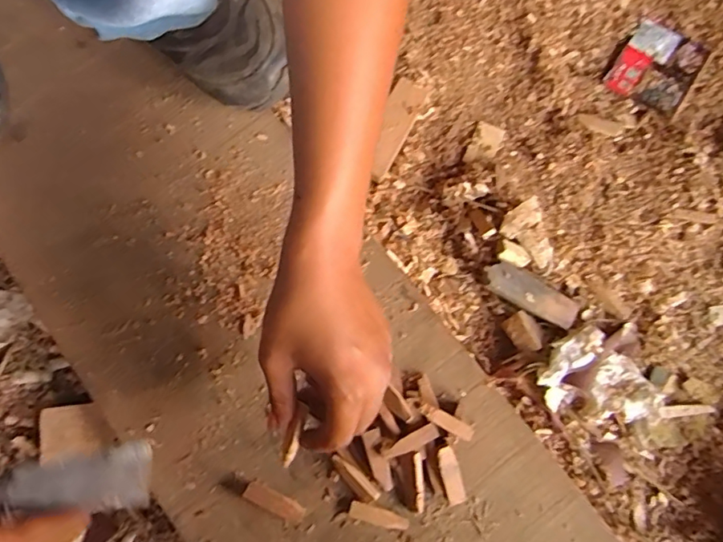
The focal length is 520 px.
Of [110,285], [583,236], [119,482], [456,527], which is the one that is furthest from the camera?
[583,236]

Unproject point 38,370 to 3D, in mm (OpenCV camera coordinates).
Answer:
(-297, 92, 476)

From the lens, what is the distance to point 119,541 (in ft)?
1.48

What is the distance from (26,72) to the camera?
508 millimetres

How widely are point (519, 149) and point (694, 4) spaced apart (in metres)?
0.25

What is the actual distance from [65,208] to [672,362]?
0.58 m

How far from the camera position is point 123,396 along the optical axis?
436 millimetres

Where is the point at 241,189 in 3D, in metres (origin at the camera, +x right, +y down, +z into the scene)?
(-0.110, -0.074, 0.473)

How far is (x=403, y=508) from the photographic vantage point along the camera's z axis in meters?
0.41

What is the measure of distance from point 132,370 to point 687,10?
660 mm

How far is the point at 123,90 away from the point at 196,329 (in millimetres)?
248

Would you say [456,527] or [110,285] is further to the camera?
[110,285]

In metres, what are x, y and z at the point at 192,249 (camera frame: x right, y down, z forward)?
(-0.151, -0.019, 0.463)

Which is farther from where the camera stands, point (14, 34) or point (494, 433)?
point (14, 34)

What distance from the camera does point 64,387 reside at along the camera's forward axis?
1.524ft

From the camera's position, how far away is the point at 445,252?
0.49 meters

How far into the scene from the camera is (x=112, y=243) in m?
0.47

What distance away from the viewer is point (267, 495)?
1.348 feet

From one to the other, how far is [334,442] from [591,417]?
0.25m

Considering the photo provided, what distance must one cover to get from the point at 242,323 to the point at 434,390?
173 mm

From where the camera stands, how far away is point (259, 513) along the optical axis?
0.42 metres

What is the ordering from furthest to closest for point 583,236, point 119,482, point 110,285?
point 583,236
point 110,285
point 119,482
